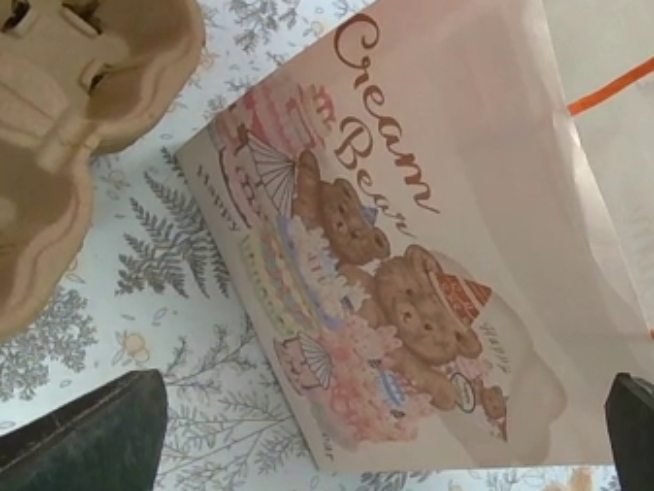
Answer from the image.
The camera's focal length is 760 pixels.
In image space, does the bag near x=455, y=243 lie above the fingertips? Yes.
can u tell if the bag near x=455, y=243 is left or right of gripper Right, that's it.
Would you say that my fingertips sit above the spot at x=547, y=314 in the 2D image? No.
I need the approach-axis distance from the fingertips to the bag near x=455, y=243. Still 12.8 cm.
